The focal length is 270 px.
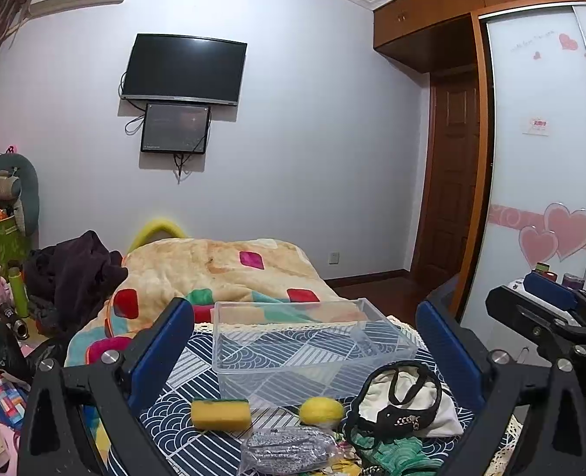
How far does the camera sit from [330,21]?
1.56m

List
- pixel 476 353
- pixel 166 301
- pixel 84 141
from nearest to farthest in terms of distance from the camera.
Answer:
pixel 476 353, pixel 166 301, pixel 84 141

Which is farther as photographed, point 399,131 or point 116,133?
point 399,131

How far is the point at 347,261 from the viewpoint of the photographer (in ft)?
7.13

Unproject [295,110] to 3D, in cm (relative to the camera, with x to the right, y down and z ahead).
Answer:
(1.2, -85.5, 166.6)

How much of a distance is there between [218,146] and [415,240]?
189.5 centimetres

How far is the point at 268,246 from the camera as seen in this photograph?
1038mm

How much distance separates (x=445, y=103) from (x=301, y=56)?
134.4 centimetres

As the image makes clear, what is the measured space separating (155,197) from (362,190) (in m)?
1.51

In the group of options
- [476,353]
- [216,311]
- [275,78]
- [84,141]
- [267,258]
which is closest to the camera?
[476,353]

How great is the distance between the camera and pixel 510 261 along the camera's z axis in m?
1.00

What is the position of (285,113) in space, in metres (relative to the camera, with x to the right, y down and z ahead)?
(-0.057, -0.823, 1.643)

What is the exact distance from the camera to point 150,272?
2.442ft

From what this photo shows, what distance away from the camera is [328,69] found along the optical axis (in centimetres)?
167.0

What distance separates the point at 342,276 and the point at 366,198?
67.5 centimetres

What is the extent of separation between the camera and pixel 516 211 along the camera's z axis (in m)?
0.97

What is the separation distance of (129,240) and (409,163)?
2.31 meters

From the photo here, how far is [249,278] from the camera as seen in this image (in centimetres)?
79.0

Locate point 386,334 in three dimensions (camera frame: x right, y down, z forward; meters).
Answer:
(0.139, 0.147, 0.368)

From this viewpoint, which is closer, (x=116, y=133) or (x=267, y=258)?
(x=267, y=258)

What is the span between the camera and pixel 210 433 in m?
0.23

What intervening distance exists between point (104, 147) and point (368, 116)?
189.7cm

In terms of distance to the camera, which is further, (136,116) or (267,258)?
(136,116)
